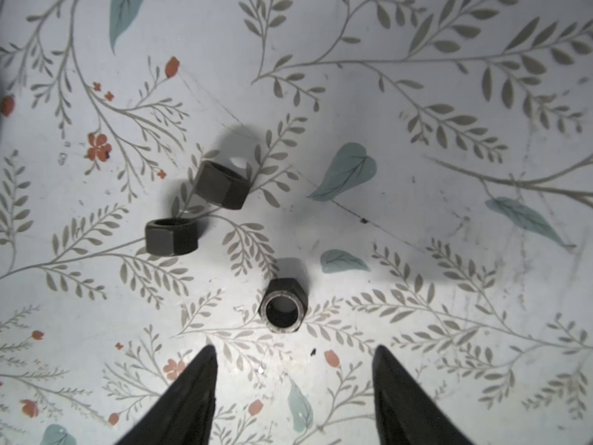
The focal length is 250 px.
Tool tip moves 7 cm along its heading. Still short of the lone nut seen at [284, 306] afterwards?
No.
